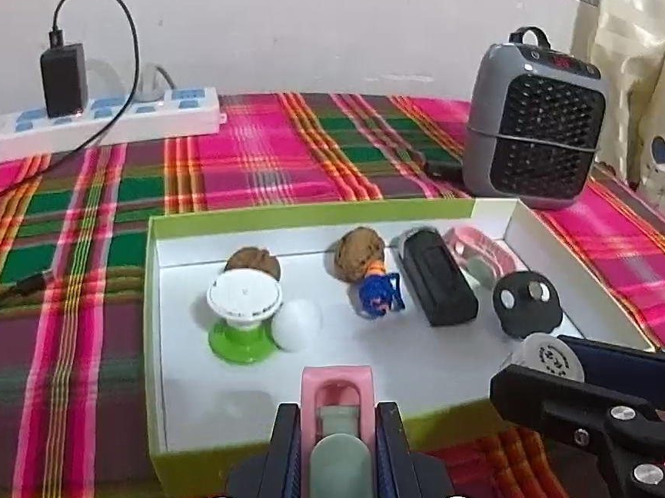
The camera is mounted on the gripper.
Operator: The grey heater doesn't move. Which direction in the frame, up or down, does the white ball have to travel to reach it?
A. down B. up
Robot: B. up
Operator: Which side of the image would the black disc move toward on its way to the green-footed white stand @ (244,313), the left or the right?
A. left B. right
Robot: A. left
Operator: Relative to the photo, should the grey heater be pushed down or up so it arrives at the black case @ (440,283)?
A. up B. down
Robot: B. down
Operator: What displacement of the green-and-white box @ (214,467), in camera-frame left/right, up/down and forward/back, would make it coincide with the white ball @ (298,325)?
A. 1.0 inches left / 1.8 inches up / 2.5 inches forward B. 1.0 inches right / 1.8 inches up / 2.5 inches forward C. 1.0 inches left / 1.8 inches down / 2.5 inches forward D. 1.0 inches right / 1.8 inches down / 2.5 inches forward
Robot: B. 1.0 inches right / 1.8 inches up / 2.5 inches forward
Operator: Imagine sliding the pink clip @ (479,252) to where the black case @ (440,283) is: how far left/right, up/down and forward/back does it go, by the camera's axes?
A. 1.2 inches left / 0.8 inches down / 1.2 inches back B. 1.2 inches right / 0.8 inches down / 1.2 inches back
Robot: A. 1.2 inches left / 0.8 inches down / 1.2 inches back
Operator: To get the grey heater over to the green-and-white box @ (214,467), would it have to move closer to the camera or farther from the camera?
A. farther B. closer
Robot: B. closer
